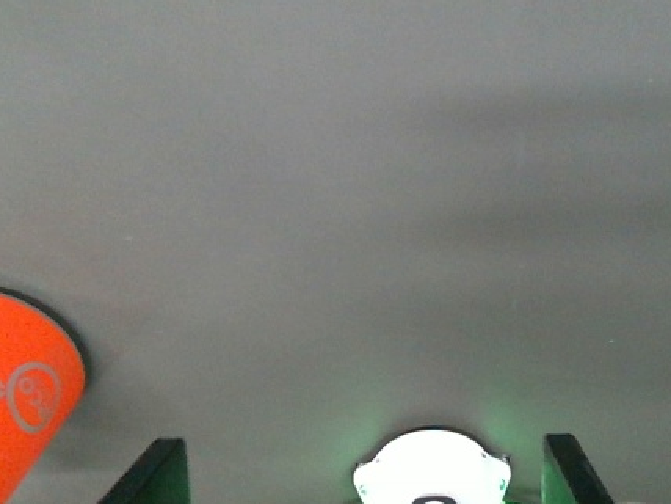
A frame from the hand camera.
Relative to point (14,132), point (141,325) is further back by 9.1 centimeters.
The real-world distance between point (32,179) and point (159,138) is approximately 13.2 centimeters.
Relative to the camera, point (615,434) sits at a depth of 68.1 centimeters.
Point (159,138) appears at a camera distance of 56.4 centimeters.
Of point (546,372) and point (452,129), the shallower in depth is point (452,129).
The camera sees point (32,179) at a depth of 59.6 centimeters.
